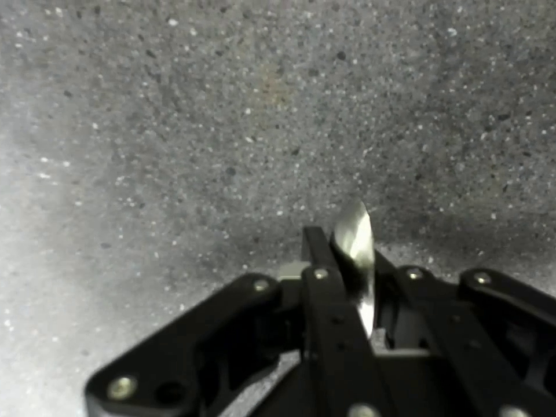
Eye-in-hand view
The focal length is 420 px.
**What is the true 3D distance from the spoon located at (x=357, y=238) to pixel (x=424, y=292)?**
3.7 cm

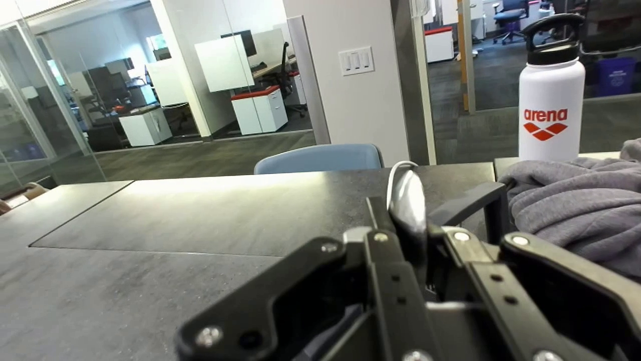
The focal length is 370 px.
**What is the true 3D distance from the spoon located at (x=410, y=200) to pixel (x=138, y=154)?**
565.9 cm

